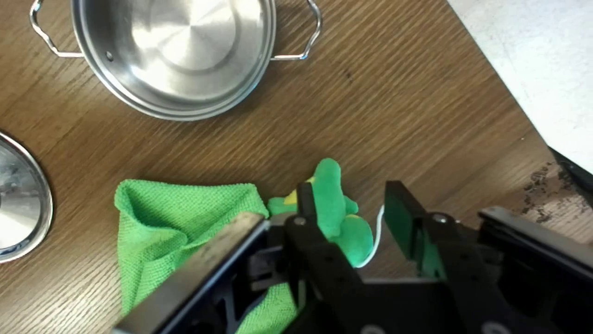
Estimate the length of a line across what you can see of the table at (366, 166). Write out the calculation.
Real span ≈ 34.6 cm
Opposite edges: (43, 166), (559, 166)
Apparent span = 559 − 43 = 516 px
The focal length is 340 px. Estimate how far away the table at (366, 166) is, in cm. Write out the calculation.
Distance = focal length × real span / apparent span = 340 × 34.6 / 516 = 22.8 cm
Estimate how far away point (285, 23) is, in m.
0.20
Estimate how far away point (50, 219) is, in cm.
23.0
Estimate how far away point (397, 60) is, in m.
0.21
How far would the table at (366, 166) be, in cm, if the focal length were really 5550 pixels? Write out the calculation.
Distance = focal length × real span / apparent span = 5550 × 34.6 / 516 = 372.2 cm
